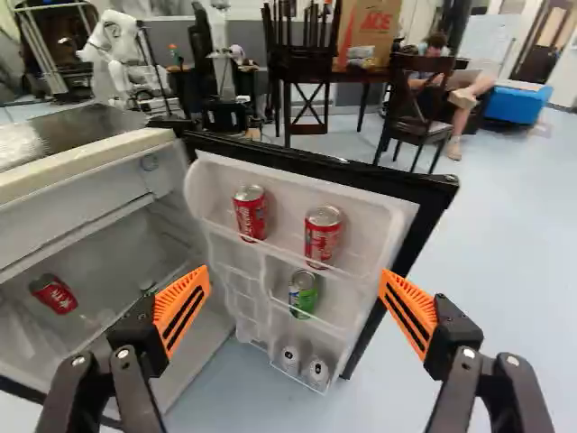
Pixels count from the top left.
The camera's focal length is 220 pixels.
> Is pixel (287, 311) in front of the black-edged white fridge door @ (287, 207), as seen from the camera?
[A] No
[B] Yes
[A]
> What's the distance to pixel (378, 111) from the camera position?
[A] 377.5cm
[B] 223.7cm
[A]
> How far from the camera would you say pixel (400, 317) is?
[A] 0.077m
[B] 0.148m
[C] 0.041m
[B]
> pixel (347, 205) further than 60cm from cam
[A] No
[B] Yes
[A]
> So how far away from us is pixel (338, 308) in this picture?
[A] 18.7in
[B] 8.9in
[A]
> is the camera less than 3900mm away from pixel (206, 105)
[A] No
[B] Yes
[B]
